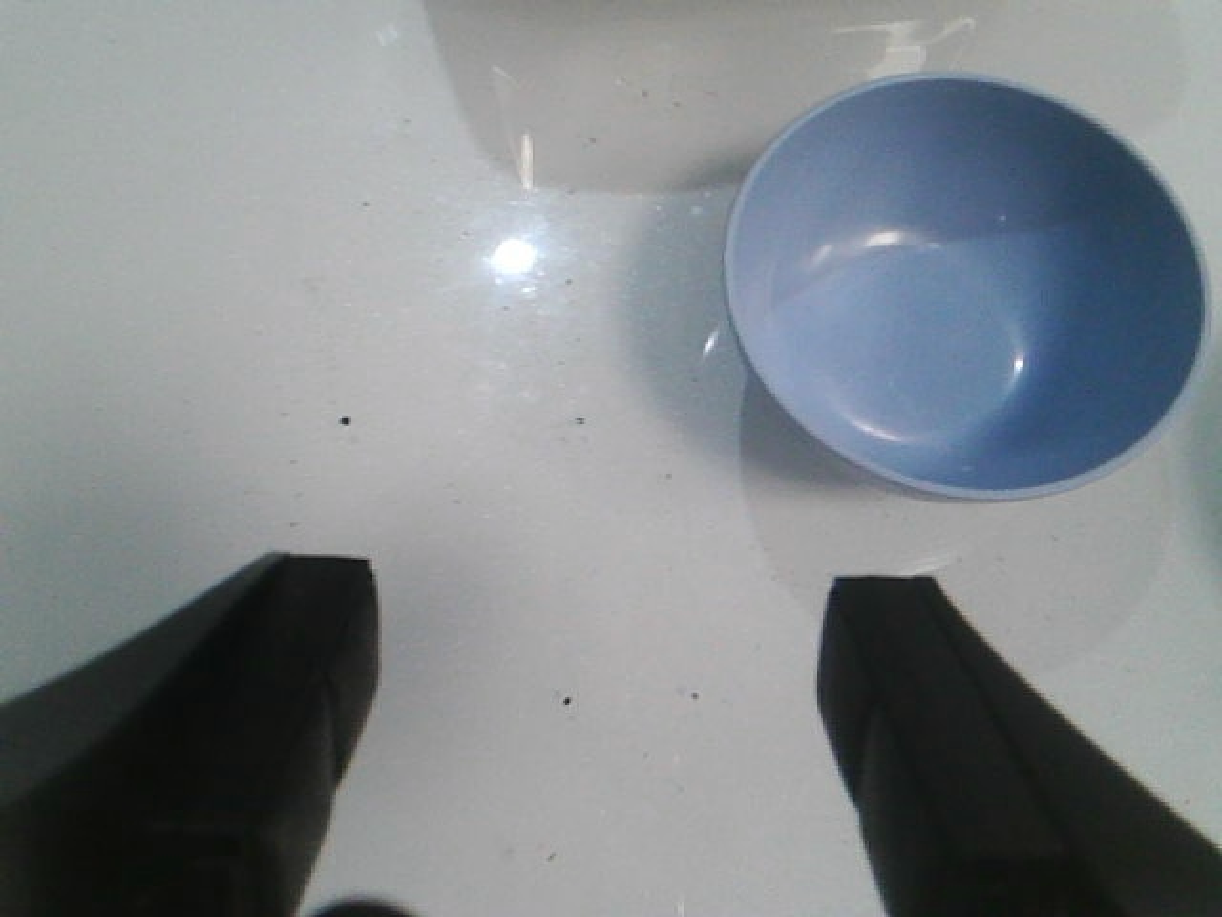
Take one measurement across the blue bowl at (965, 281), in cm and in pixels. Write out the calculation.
True size: about 13.2 cm
Opposite edges: (747, 178), (1181, 395)
Size in the image = sqrt((1181 - 747)^2 + (395 - 178)^2) = 485 px
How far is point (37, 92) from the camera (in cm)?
36.1
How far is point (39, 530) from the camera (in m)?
0.30
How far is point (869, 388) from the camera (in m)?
0.31
